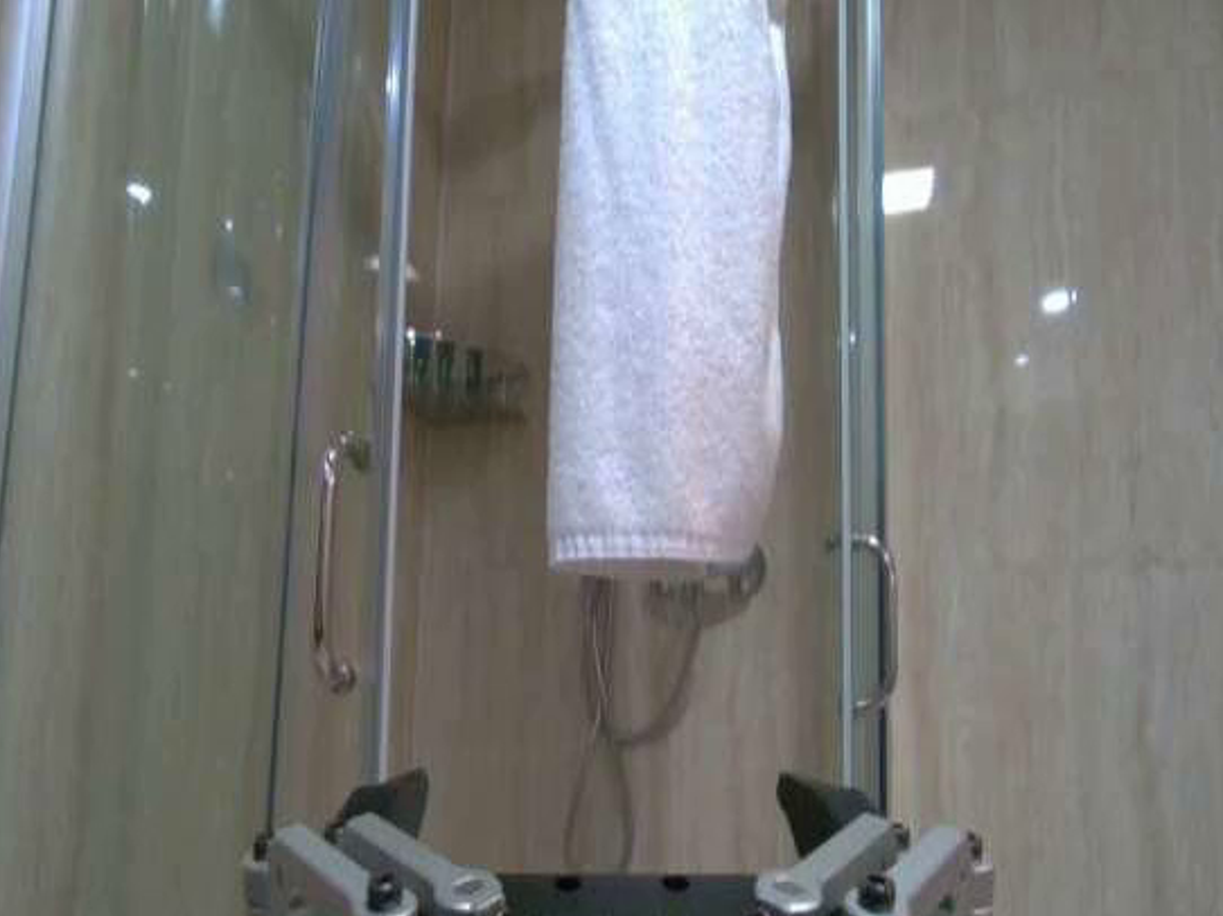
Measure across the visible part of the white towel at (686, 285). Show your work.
True size ≈ 15.6 cm
Edges: (556, 282), (777, 288)
Apparent size = √((777 − 556)² + (288 − 282)²) = 221 px
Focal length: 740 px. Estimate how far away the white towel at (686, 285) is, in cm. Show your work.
Distance from the camera = focal length × true size ÷ apparent size = 740 × 15.6 ÷ 221 = 52.2 cm
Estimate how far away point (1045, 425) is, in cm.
110.2
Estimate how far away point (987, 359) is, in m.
1.141
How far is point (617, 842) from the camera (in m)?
1.253
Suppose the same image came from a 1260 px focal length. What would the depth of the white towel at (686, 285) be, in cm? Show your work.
Distance from the camera = focal length × true size ÷ apparent size = 1260 × 15.6 ÷ 221 = 88.9 cm
